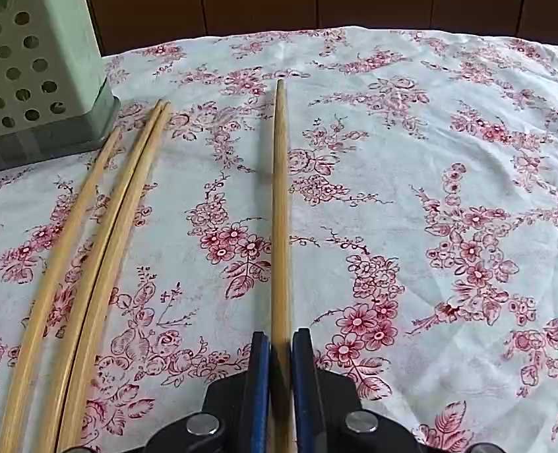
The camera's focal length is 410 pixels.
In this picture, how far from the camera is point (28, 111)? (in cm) 19.9
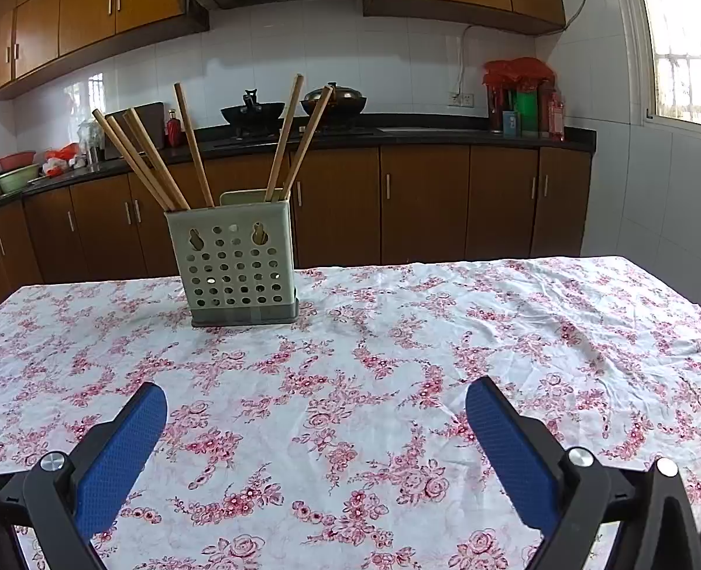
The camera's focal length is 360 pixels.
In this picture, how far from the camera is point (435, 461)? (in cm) 24.0
